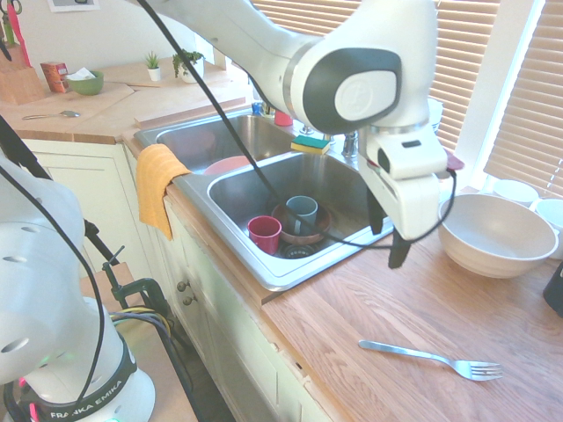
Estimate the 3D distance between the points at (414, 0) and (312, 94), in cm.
13.0
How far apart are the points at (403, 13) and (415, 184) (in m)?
0.166
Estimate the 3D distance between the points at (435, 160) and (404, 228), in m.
0.081
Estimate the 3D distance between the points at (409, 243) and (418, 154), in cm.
13.8
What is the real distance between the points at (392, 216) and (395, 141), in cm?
9.6
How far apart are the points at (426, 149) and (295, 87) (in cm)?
15.6
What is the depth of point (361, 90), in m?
0.322
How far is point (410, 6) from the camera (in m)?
0.324
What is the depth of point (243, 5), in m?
0.360
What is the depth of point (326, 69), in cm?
31.0
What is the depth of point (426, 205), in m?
0.378
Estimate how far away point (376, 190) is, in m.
0.480
